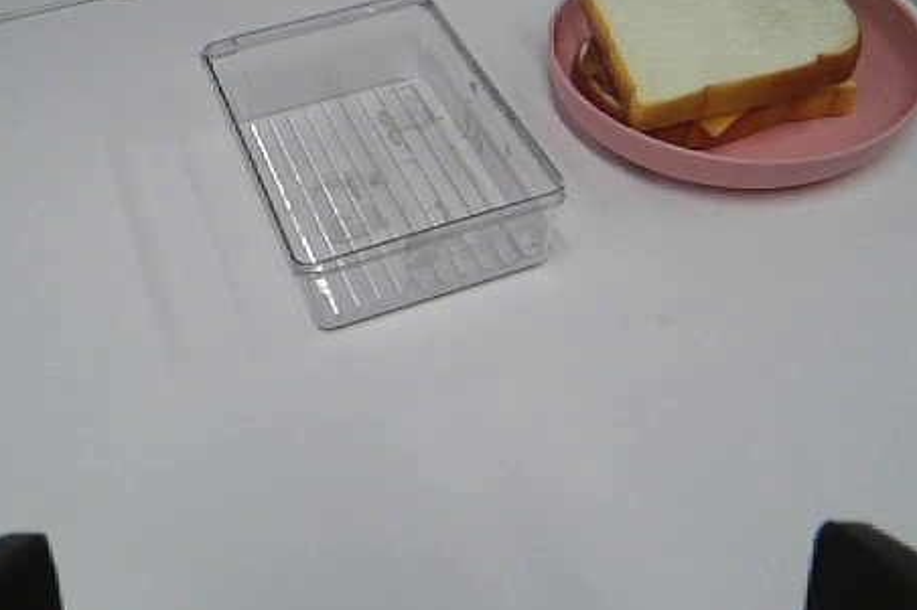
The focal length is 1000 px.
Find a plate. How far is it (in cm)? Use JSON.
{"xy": [792, 155], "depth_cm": 54.0}
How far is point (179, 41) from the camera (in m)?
0.640
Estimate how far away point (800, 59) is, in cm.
52.0
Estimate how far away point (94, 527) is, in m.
0.411
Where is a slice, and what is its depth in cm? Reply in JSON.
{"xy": [721, 33], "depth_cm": 53.7}
